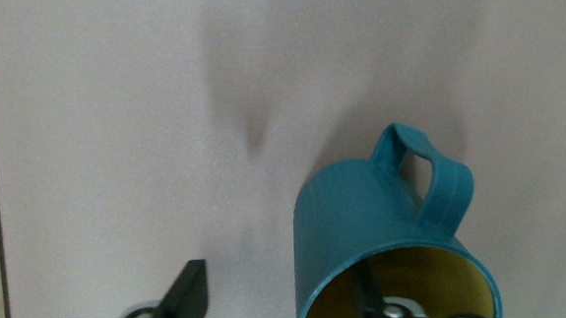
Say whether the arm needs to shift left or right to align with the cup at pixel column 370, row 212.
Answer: right
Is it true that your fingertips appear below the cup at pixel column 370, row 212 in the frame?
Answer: yes
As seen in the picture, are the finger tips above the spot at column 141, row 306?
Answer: yes
